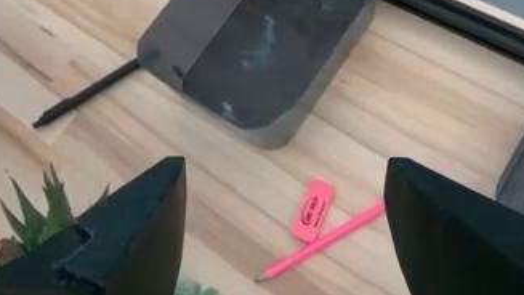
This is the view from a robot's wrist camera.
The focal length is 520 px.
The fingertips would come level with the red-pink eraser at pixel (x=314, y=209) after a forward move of 27 centimeters.
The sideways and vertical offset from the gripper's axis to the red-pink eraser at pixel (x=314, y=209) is 5 centimeters right and 18 centimeters down.
